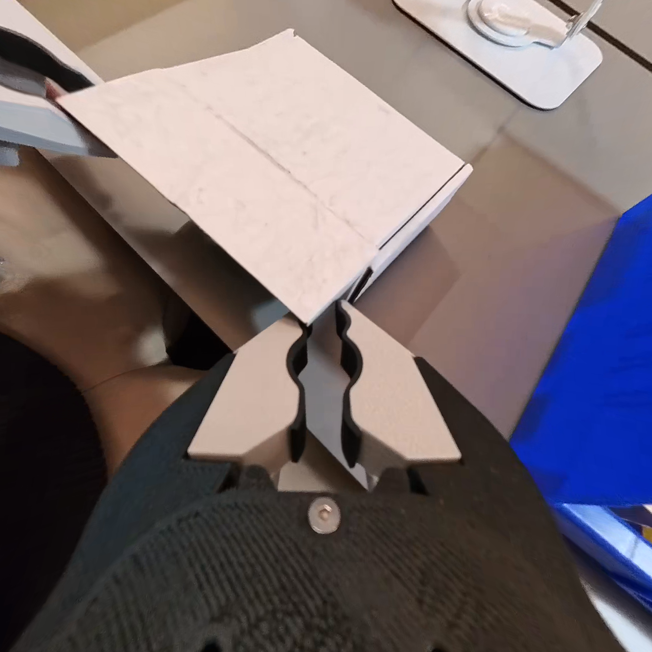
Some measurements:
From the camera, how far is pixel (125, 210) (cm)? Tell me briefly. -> Somewhere near 18.8 cm.
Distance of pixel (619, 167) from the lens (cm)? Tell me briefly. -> 27.5 cm.
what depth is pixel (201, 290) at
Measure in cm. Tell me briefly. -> 17.9 cm, roughly.
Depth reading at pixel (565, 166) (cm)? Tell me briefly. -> Estimated at 26.5 cm.
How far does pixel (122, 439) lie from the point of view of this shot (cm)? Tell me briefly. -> Maybe 20.6 cm.
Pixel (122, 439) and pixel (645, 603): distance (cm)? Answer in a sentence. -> I'd say 34.3 cm.
